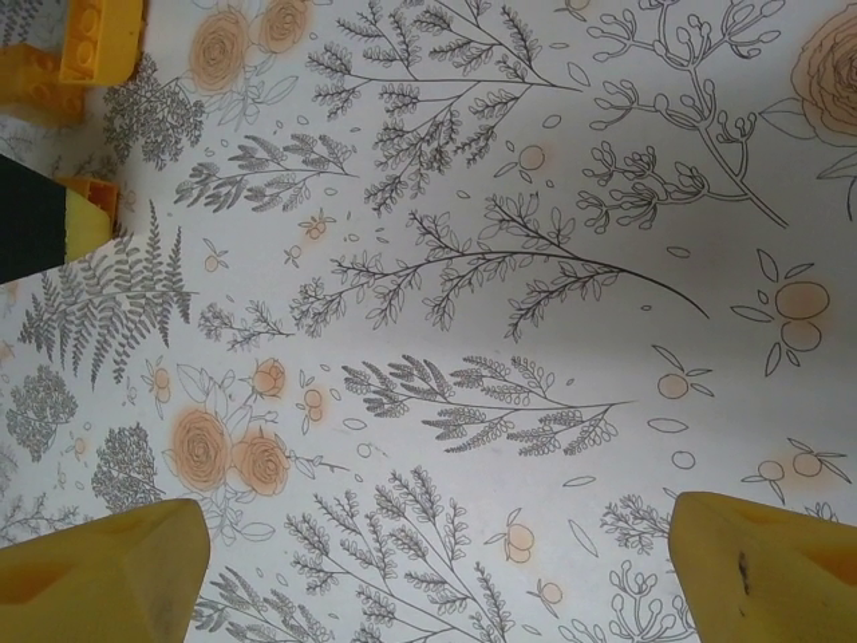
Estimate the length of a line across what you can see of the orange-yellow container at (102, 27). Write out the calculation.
Physical size ≈ 3.8 cm
Edges: (64, 42), (138, 42)
Size in the image = 138 − 64 = 74 px
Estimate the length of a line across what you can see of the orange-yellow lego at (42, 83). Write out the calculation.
Physical size ≈ 4.2 cm
Edges: (42, 51), (42, 125)
Size in the image = 125 − 51 = 74 px
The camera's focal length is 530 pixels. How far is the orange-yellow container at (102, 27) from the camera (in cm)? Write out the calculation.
Depth = focal length × physical size / size in the image = 530 × 3.8 / 74 = 27.2 cm
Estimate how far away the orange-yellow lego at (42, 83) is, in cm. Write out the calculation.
Depth = focal length × physical size / size in the image = 530 × 4.2 / 74 = 30.1 cm
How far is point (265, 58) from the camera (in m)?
0.239
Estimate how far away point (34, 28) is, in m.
0.326
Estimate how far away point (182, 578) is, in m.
0.086
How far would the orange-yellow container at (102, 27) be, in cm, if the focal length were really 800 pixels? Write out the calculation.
Depth = focal length × physical size / size in the image = 800 × 3.8 / 74 = 41.1 cm
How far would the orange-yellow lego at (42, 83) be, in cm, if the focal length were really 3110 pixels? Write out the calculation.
Depth = focal length × physical size / size in the image = 3110 × 4.2 / 74 = 176.5 cm
